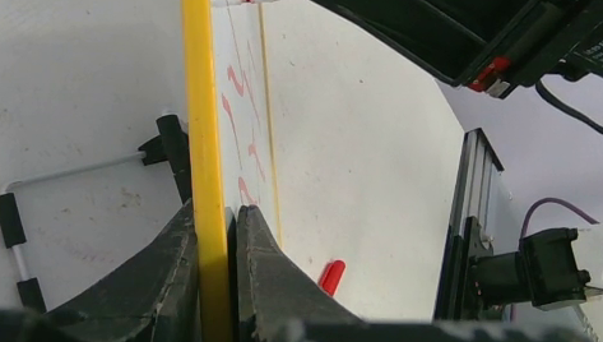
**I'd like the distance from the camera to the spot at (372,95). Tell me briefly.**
Looks like 26.3 in.

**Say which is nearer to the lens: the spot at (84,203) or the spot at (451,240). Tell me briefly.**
Closer: the spot at (84,203)

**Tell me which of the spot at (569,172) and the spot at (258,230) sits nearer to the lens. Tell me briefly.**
The spot at (258,230), by the look of it.

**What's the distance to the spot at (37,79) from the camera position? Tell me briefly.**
12.0 in or so.

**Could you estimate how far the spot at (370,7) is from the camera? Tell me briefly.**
Looks like 9.5 in.

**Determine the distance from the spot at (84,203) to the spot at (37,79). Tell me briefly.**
Straight line: 3.0 in.

